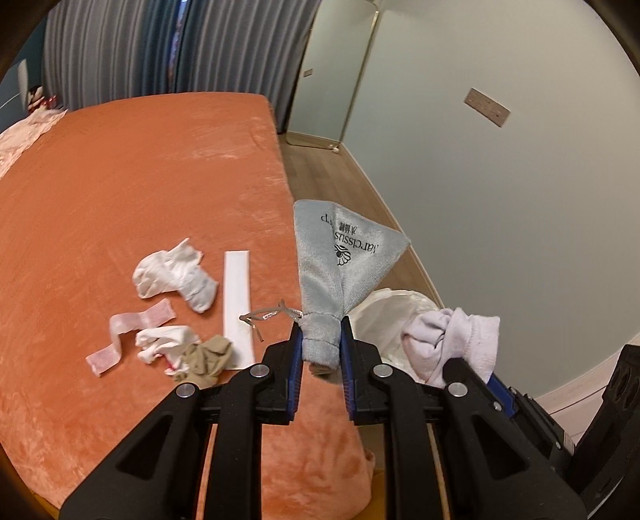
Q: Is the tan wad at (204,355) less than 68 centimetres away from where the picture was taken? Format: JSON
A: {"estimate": true}
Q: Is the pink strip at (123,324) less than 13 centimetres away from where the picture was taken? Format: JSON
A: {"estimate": false}
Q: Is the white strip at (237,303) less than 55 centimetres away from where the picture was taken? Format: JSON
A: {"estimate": true}
